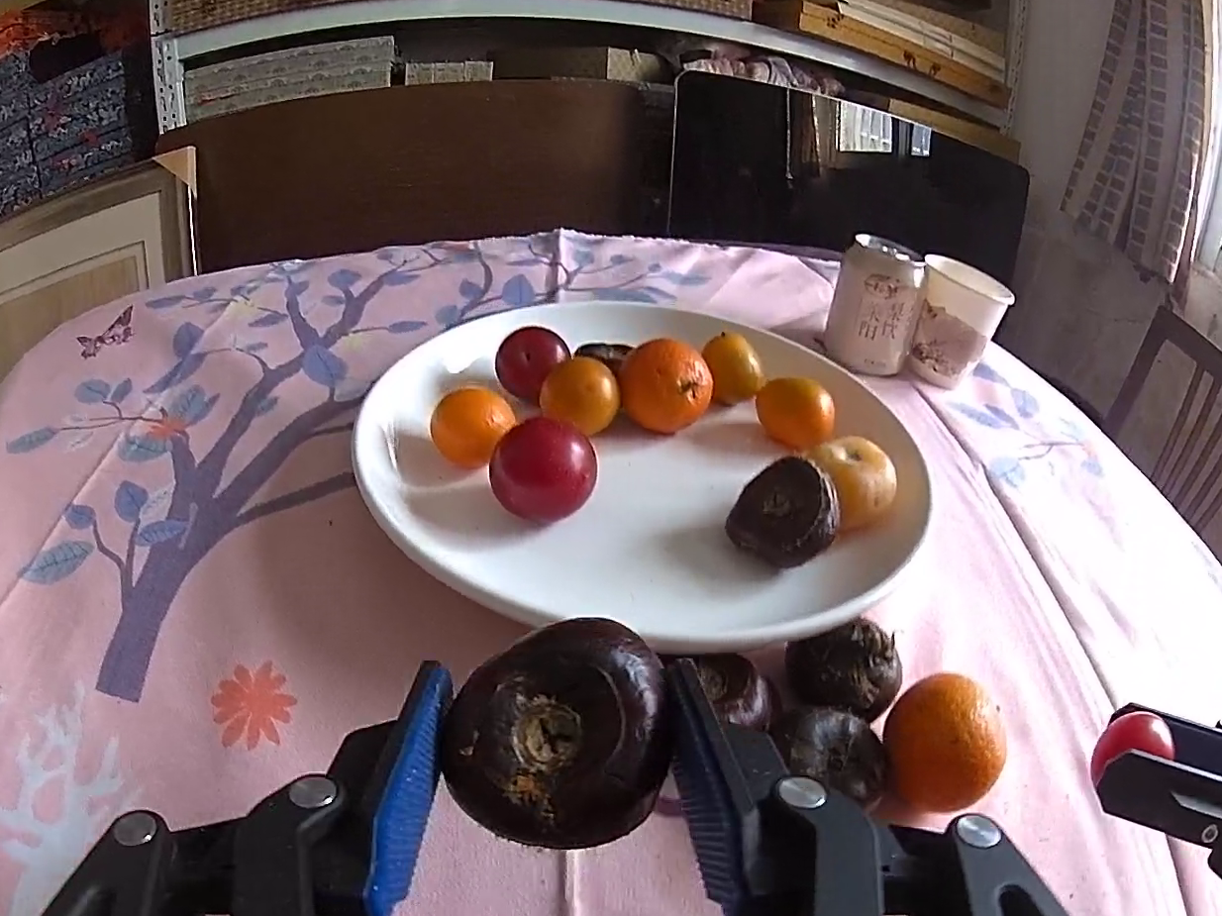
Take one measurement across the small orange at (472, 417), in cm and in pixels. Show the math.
Real size ≈ 3.4 cm
Edge pixels: (444, 457), (492, 392)
Apparent size = √((492 − 444)² + (457 − 392)²) = 81 px
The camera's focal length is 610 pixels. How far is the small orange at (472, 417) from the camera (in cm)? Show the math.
Depth = focal length × real size ÷ apparent size = 610 × 3.4 ÷ 81 = 25.6 cm
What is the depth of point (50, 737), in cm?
15.7
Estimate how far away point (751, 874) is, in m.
0.066
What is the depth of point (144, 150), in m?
0.799
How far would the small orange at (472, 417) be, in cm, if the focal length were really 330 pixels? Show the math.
Depth = focal length × real size ÷ apparent size = 330 × 3.4 ÷ 81 = 13.9 cm
